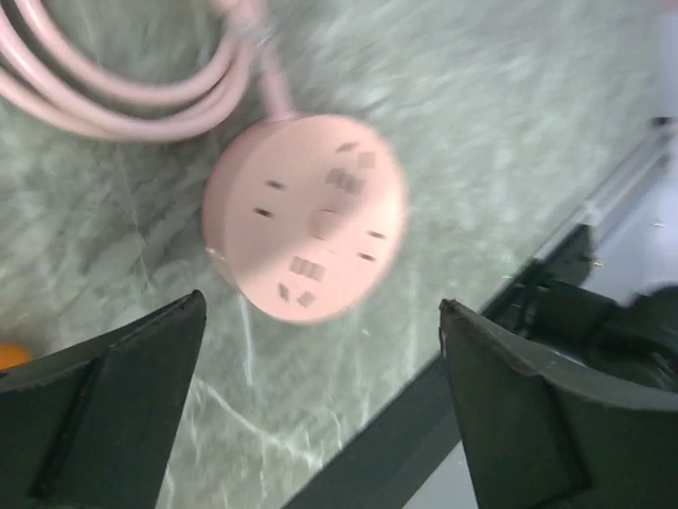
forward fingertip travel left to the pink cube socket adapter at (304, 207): 5.6 centimeters
